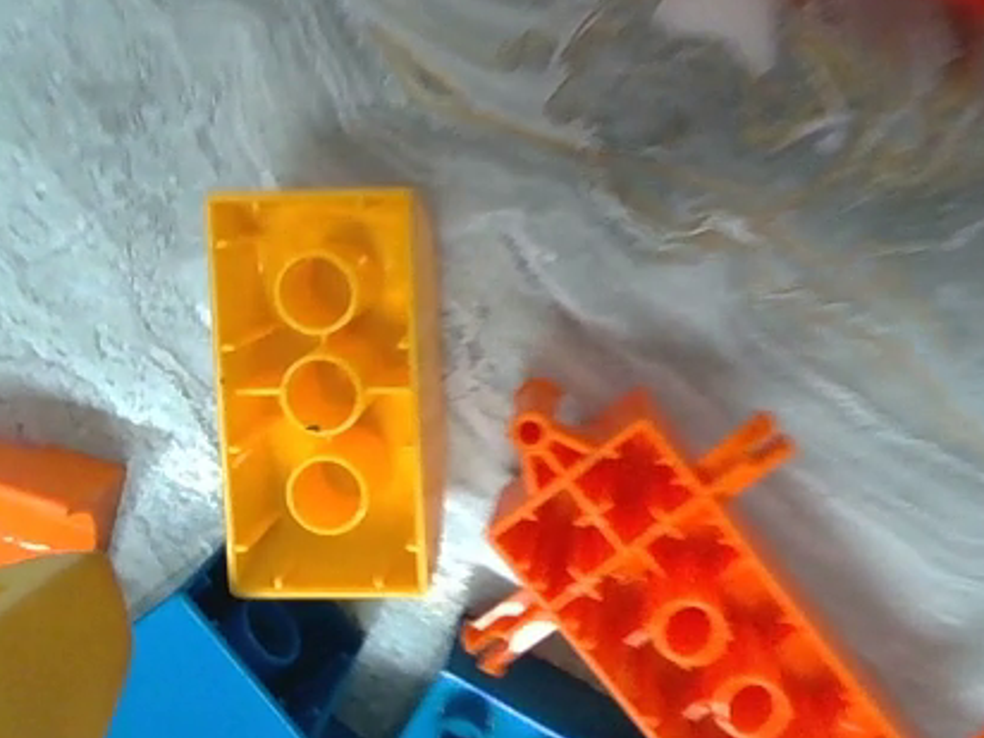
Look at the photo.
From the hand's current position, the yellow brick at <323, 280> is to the left.
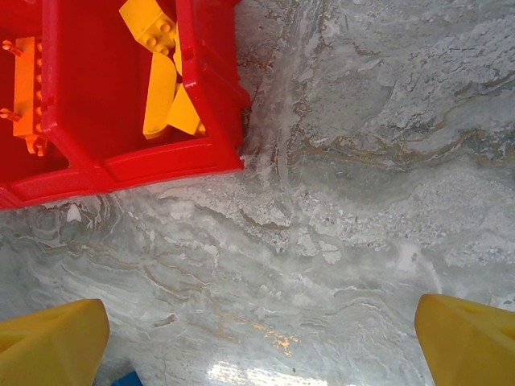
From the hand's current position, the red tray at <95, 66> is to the left.
